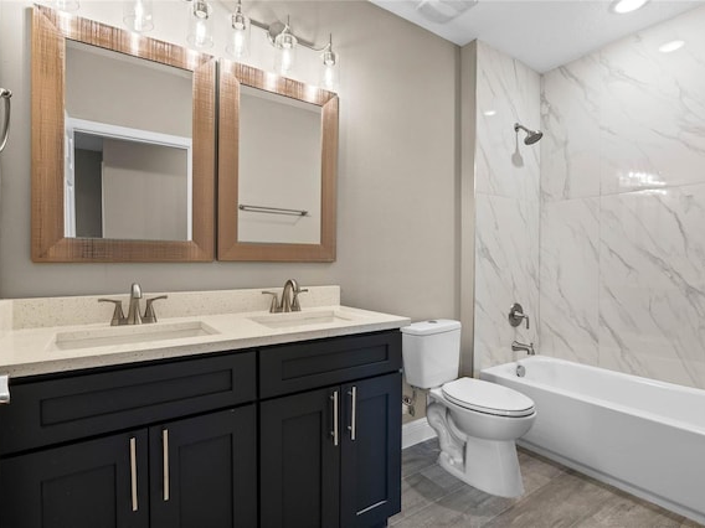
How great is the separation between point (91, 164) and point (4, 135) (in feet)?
1.65

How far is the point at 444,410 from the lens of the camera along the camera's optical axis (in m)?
2.26

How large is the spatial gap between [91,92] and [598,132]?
10.1ft

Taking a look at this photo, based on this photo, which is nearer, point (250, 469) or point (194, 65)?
point (250, 469)

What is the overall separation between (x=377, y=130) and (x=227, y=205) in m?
1.05

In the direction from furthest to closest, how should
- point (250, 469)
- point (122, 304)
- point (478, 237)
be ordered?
point (478, 237) > point (122, 304) > point (250, 469)

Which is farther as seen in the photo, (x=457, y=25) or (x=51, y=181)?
(x=457, y=25)

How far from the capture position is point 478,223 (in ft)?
8.74

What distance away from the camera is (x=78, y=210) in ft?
4.86

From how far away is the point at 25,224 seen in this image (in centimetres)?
139

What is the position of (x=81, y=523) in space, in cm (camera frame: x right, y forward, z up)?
(-71, 101, -68)

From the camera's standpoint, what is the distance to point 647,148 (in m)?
2.53

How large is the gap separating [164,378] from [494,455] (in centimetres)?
164

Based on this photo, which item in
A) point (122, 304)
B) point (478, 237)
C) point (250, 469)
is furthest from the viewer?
point (478, 237)

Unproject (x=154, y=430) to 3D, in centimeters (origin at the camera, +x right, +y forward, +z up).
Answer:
(-56, 110, -48)

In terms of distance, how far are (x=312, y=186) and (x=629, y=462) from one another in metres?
2.13

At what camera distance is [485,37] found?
265cm

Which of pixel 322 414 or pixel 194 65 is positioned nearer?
pixel 322 414

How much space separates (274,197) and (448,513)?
5.64 ft

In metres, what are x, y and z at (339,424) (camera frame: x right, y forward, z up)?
(-0.05, 1.47, -0.61)

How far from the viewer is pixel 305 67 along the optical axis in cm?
205

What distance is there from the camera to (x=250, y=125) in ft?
6.12

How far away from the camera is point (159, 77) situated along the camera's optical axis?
5.36 ft
